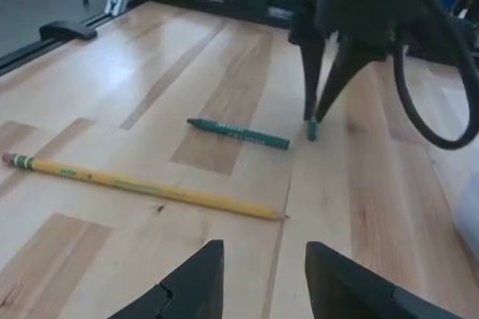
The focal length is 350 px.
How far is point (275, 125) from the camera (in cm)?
32.1
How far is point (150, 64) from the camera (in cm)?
38.8
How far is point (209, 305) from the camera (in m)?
0.08
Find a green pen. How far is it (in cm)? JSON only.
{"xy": [223, 128], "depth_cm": 29.4}
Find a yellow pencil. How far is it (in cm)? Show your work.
Location: (19, 161)
Endpoints: (2, 157), (285, 216)
Apparent size = √((285 − 2)² + (216 − 157)²) = 289 px
Actual size ≈ 18.9 cm
Distance from the camera = focal length × actual size ÷ apparent size = 350 × 18.9 ÷ 289 = 22.9 cm
